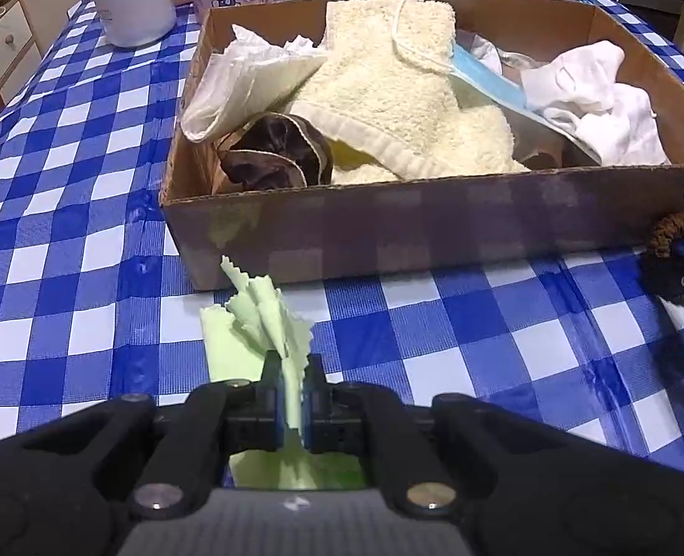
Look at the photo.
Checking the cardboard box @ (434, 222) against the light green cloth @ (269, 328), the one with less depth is the light green cloth.
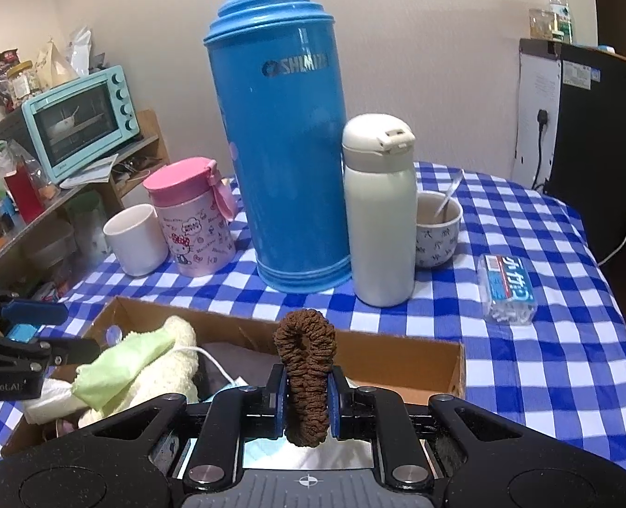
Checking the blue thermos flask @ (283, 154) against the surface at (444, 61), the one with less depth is the blue thermos flask @ (283, 154).
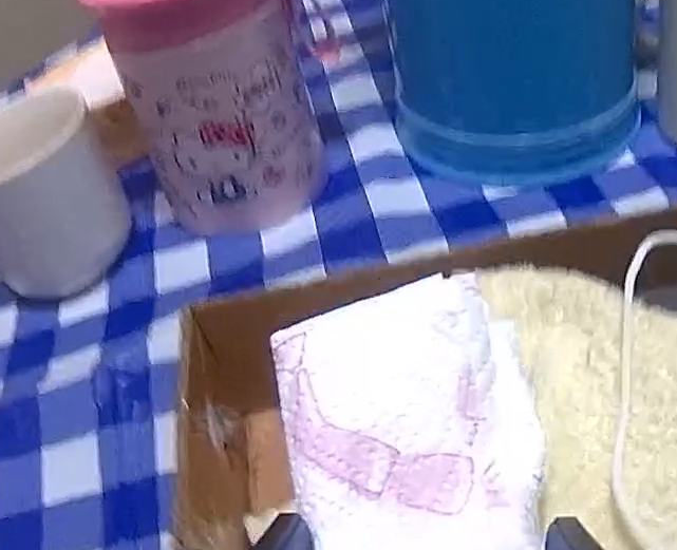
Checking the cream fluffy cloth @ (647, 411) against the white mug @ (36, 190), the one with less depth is the cream fluffy cloth.
